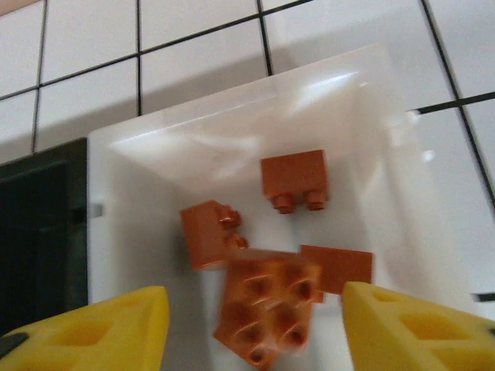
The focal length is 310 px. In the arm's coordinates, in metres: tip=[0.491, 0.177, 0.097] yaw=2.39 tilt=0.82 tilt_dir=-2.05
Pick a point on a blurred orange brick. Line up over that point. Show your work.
Blurred orange brick: pixel (268, 305)
Spot straight below the gripper: (275, 298)
Error right in the image ≈ -0.003 m
Error up in the image ≈ -0.003 m
Image right, in the arm's axes = (cos(yaw), sin(yaw)) = (cos(2.39), sin(2.39)) = (-0.731, 0.683)
Image up, in the arm's axes = (-sin(yaw), cos(yaw)) = (-0.683, -0.731)
Move = error right × image right + error up × image up = -0.003 × (-0.731, 0.683) + (-0.003) × (-0.683, -0.731) = (0.004, 0.000) m
New position = tip + move = (0.491, 0.177) + (0.004, 0.000) = (0.495, 0.177) m
Distance to move = √(0.004² + 0.000²) = 0.004 m
Lined up before the move (within 0.02 m)? 0.004 < 0.02, so yes
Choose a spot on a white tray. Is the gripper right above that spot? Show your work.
White tray: pixel (155, 162)
Spot straight below the gripper: (275, 298)
Error right in the image ≈ -0.050 m
Error up in the image ≈ 0.060 m
Image right, in the arm's axes = (cos(yaw), sin(yaw)) = (cos(2.39), sin(2.39)) = (-0.731, 0.683)
Image up, in the arm's axes = (-sin(yaw), cos(yaw)) = (-0.683, -0.731)
Move = error right × image right + error up × image up = -0.050 × (-0.731, 0.683) + 0.060 × (-0.683, -0.731) = (-0.004, -0.078) m
New position = tip + move = (0.491, 0.177) + (-0.004, -0.078) = (0.487, 0.099) m
Distance to move = √((-0.004)² + (-0.078)²) = 0.078 m
Lined up (within 0.02 m)? 0.078 ≥ 0.02, so no
